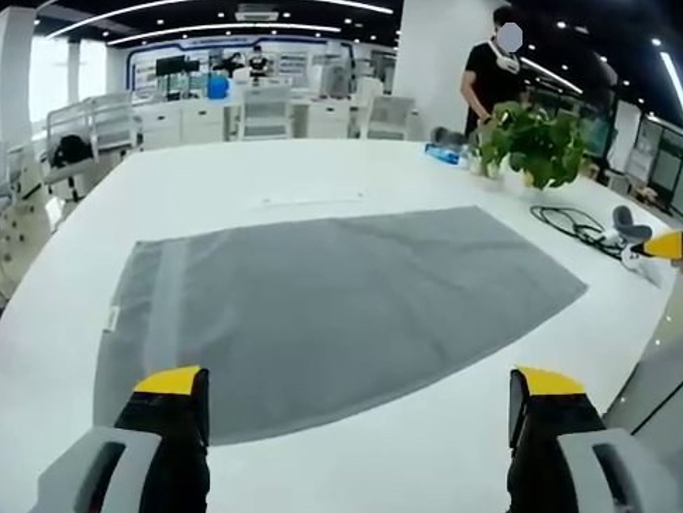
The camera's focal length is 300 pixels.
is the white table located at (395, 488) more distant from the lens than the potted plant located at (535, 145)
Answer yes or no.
No
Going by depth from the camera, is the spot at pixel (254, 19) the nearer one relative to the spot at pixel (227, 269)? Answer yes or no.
No
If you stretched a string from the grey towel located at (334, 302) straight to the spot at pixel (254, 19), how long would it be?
647.3 centimeters
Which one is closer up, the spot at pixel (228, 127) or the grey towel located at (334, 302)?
The grey towel located at (334, 302)
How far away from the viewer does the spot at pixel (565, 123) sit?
59.6 centimeters
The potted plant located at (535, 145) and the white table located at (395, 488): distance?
83.6 centimeters
